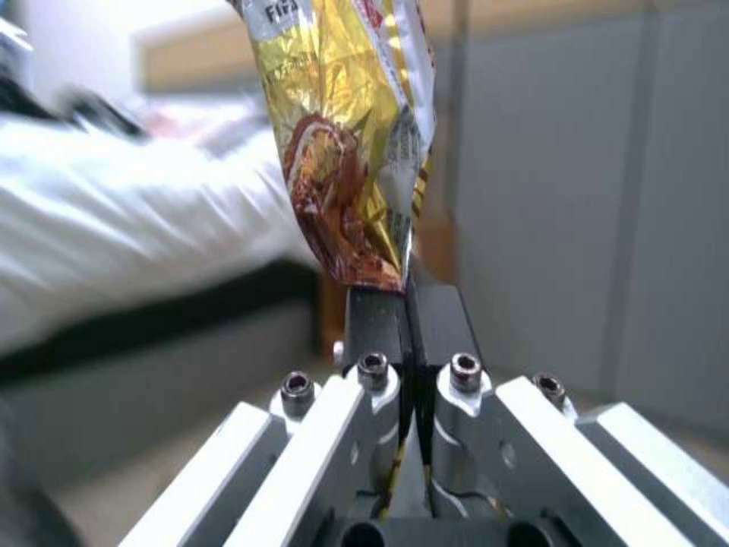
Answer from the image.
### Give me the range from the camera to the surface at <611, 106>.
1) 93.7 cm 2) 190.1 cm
1) 93.7 cm

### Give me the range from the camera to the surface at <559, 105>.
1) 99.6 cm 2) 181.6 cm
1) 99.6 cm

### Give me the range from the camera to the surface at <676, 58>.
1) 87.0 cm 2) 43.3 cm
1) 87.0 cm

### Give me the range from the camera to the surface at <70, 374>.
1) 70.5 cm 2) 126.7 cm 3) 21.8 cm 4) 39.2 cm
1) 70.5 cm

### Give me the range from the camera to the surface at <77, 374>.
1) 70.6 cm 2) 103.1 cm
1) 70.6 cm

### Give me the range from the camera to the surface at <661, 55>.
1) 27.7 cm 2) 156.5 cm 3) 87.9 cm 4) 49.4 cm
3) 87.9 cm

